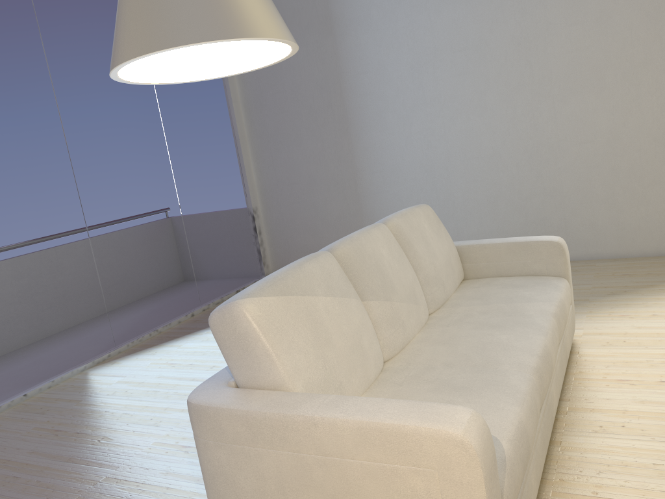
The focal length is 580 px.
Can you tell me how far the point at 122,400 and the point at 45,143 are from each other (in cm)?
184

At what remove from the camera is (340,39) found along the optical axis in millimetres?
5230

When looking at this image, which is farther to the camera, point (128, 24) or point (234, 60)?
point (234, 60)

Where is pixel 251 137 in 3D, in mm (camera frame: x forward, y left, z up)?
(5892, 827, 1146)

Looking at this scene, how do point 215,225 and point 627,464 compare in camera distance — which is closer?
point 627,464

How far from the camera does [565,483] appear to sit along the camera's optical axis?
6.38 feet

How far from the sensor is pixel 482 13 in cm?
464

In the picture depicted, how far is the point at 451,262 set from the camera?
3096 mm

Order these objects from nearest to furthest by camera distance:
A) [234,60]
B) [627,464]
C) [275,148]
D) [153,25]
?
[153,25]
[234,60]
[627,464]
[275,148]

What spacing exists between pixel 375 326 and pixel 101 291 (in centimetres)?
273

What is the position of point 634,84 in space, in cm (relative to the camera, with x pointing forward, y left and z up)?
(429, -225, 123)

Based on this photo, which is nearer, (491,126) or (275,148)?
(491,126)

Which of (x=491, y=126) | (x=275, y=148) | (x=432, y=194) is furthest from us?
(x=275, y=148)

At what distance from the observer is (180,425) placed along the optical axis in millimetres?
2887

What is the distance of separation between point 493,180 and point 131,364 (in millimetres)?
3224

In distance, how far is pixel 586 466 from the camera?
6.62ft

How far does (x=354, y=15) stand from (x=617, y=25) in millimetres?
2140

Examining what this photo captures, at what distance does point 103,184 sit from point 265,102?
2008 mm

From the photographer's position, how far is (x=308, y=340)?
5.95 ft

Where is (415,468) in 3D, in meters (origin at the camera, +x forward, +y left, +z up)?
(1.37, -0.20, -0.52)

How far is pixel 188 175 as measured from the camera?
515 centimetres

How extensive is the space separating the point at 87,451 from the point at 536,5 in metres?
4.32

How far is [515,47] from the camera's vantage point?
4593 mm
